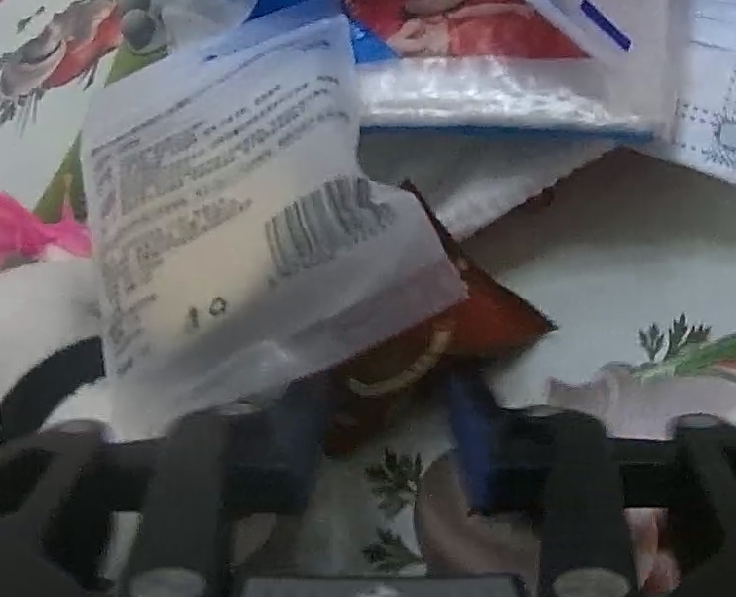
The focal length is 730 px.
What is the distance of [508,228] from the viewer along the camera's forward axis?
196 mm

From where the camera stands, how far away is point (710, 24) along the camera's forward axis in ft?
0.505

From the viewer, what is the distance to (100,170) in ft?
0.573

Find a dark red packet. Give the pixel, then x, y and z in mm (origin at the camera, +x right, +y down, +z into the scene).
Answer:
(429, 345), at (14, 11, 160)

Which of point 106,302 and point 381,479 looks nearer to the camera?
point 106,302

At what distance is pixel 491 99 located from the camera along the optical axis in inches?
6.07

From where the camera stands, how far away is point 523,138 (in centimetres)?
16.3

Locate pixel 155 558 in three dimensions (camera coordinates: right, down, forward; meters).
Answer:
(-0.022, 0.028, 0.070)

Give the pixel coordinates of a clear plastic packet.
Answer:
(235,209)

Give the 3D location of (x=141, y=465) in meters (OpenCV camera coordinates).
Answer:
(-0.032, 0.024, 0.098)

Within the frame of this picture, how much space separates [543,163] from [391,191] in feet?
0.153

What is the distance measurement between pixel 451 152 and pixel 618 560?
11.9 cm

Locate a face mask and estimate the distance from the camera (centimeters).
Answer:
[731, 92], 14.8 centimeters

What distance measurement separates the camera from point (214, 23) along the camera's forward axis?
0.205 metres

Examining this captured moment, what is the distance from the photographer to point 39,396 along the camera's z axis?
0.163m

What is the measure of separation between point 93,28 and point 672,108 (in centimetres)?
31.8

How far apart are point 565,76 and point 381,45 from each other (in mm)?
46

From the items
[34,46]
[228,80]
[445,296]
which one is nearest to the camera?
[445,296]

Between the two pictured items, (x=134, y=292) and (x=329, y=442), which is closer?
(x=134, y=292)

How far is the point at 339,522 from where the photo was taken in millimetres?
180
